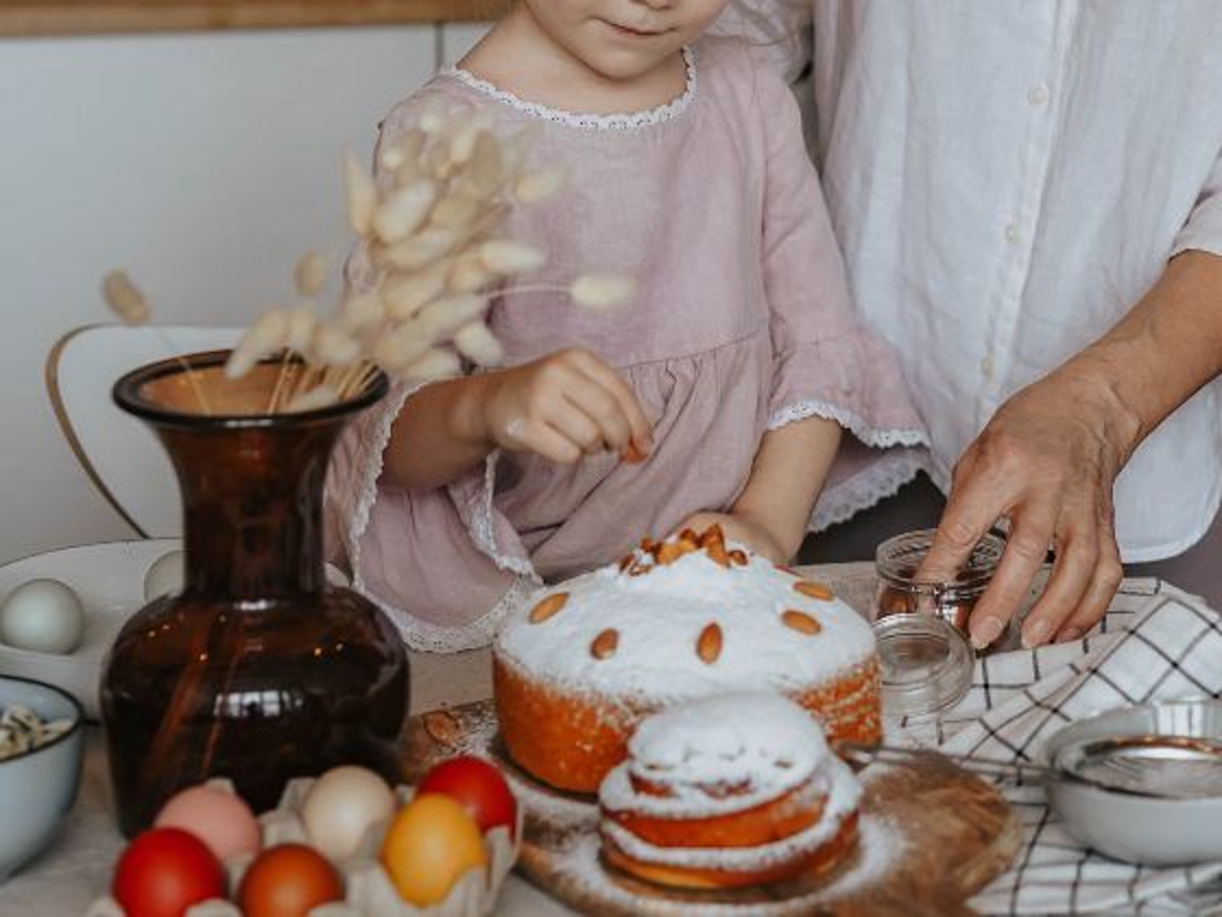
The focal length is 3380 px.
[INFO] distance camera to the ceramic bowl at pixel column 1205, row 813 (feet): 5.3
[INFO] length of the brown glass vase (feet): 0.7
[INFO] the pink egg at pixel column 212, row 819 camera range (feet): 5.2
